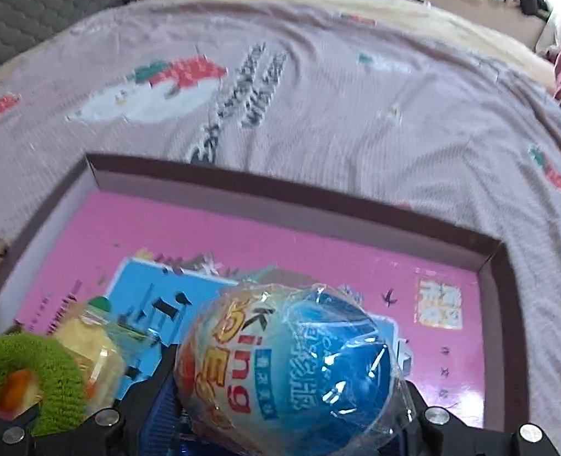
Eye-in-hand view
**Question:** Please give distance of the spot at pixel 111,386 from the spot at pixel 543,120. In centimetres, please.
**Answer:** Approx. 58.5 cm.

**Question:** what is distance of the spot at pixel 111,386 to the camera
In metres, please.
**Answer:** Approx. 0.132 m.

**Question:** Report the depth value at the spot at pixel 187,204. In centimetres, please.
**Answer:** Approx. 22.2 cm.

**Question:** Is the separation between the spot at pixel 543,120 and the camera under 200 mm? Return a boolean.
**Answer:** False

